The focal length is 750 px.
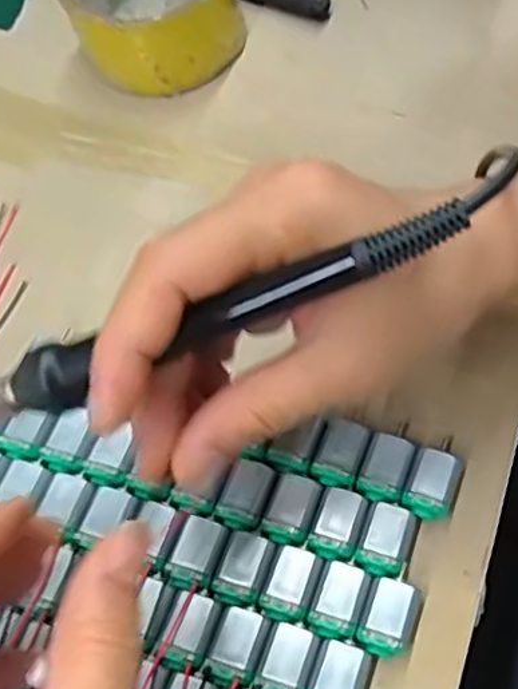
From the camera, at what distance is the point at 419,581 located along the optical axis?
0.956ft

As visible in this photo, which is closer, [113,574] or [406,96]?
[113,574]

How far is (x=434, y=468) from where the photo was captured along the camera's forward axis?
0.294m

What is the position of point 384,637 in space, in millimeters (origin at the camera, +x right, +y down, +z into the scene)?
(47, 107, 268)

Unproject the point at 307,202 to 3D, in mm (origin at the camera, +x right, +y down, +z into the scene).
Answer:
(15, -40, 213)

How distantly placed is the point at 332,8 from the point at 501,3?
3.73 inches

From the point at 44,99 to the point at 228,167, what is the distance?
0.114m

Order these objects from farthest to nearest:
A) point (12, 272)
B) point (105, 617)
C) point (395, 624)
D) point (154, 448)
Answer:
point (12, 272) > point (395, 624) > point (154, 448) > point (105, 617)

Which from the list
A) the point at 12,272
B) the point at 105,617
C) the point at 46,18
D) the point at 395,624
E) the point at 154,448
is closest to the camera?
the point at 105,617

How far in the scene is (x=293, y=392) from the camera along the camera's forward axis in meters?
0.238

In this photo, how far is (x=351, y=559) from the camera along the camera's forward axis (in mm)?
283

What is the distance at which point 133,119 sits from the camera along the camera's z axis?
1.351 ft

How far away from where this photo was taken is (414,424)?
1.028ft

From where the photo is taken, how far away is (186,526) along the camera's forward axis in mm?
300

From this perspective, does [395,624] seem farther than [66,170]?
No

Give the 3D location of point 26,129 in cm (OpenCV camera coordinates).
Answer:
(-11.8, -11.3, 42.2)

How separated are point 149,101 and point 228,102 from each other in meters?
0.042

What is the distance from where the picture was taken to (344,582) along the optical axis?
280 mm

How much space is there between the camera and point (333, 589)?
279 mm

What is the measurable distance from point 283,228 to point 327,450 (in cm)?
11.9

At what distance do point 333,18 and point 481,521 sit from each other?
0.955 feet

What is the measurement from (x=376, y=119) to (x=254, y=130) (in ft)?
0.208

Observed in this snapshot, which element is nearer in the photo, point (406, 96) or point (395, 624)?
point (395, 624)
